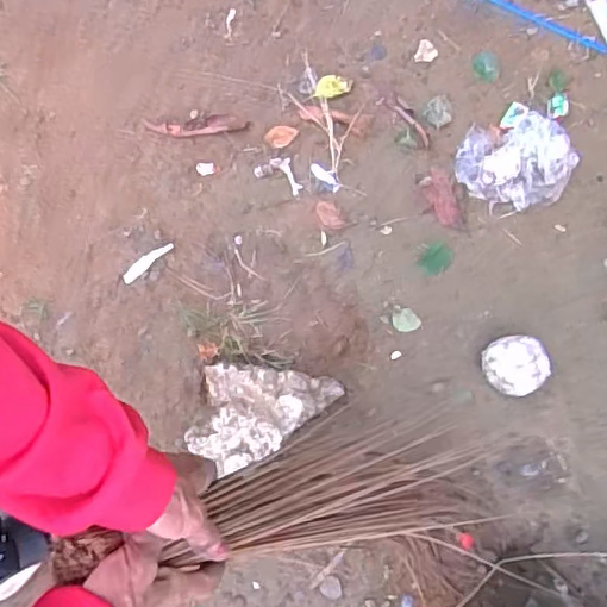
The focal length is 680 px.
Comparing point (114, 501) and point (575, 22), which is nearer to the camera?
point (114, 501)

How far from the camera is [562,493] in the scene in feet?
3.051

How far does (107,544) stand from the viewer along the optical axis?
0.389 meters

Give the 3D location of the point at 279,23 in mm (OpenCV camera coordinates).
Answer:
(-41, -466, 1120)

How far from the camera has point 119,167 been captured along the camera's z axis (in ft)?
3.478

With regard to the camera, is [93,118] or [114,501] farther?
[93,118]

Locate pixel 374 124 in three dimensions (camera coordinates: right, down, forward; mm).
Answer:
(112, -282, 1063)

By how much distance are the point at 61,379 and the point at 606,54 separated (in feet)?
3.468

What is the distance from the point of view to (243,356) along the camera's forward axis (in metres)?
0.961

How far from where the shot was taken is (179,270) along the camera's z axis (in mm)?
1017

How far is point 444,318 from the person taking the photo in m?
0.985

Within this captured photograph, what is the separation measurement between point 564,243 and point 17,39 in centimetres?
95.0

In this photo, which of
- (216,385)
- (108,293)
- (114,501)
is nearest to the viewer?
(114,501)

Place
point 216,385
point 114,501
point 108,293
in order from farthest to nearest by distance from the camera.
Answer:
point 108,293 → point 216,385 → point 114,501

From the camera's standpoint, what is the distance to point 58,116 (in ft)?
3.597

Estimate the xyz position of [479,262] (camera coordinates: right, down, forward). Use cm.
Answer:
(26.3, -6.2, 101.4)

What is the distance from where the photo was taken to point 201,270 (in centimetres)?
101.9

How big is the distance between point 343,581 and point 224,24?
88.1 cm

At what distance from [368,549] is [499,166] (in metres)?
0.590

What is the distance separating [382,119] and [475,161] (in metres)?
0.160

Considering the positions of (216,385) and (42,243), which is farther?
(42,243)

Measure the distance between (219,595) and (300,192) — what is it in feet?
1.936

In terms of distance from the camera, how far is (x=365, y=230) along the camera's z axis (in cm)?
102.8
